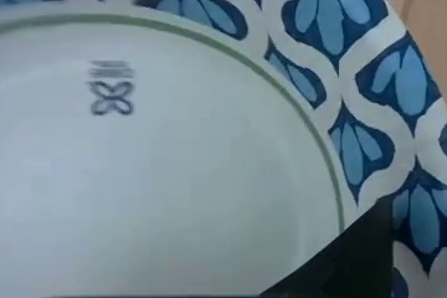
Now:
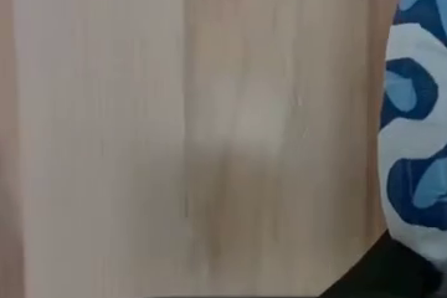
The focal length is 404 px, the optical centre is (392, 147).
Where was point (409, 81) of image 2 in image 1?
out of view
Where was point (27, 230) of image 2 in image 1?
out of view
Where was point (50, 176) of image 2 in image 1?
out of view
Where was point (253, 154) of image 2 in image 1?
out of view
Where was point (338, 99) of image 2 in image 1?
out of view
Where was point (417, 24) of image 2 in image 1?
out of view
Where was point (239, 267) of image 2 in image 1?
out of view
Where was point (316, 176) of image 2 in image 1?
out of view
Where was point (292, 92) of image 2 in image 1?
out of view
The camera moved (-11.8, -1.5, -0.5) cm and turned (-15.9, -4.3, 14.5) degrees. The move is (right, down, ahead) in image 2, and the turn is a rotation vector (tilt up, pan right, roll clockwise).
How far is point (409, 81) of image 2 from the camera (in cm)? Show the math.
In image 1: out of view, so can't triangulate
Depth by eye ≈ 7.5 cm
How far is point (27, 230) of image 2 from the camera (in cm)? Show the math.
In image 1: out of view, so can't triangulate
Depth by eye ≈ 11.4 cm
